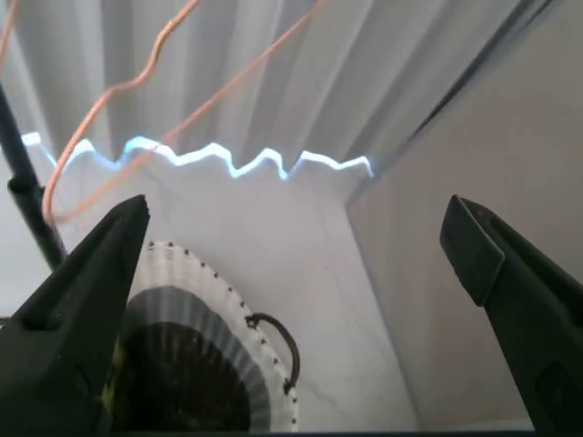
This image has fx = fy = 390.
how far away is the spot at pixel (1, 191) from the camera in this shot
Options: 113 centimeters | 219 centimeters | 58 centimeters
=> 113 centimeters
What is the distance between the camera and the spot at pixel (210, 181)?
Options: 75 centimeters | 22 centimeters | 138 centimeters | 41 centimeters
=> 138 centimeters
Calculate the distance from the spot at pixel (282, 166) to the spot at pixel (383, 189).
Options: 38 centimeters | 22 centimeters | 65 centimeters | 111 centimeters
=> 38 centimeters
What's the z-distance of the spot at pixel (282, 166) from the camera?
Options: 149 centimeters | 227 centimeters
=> 149 centimeters
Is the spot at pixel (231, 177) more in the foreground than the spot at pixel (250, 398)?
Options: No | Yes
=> No
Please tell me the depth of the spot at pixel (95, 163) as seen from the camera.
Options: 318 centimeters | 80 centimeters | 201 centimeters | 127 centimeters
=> 127 centimeters
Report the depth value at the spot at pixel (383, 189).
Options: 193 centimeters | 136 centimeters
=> 136 centimeters
